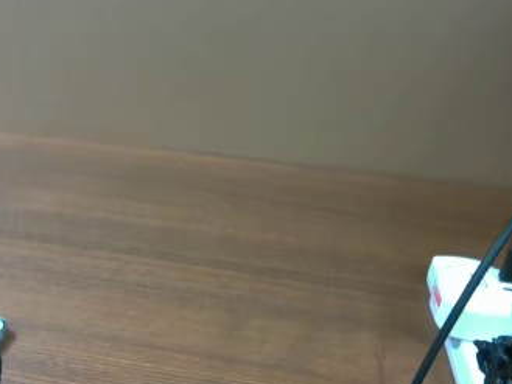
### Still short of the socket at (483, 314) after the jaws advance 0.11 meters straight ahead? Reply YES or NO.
YES

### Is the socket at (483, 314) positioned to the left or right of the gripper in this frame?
right

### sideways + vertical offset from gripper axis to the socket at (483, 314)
0.156 meters right, then 0.149 meters down

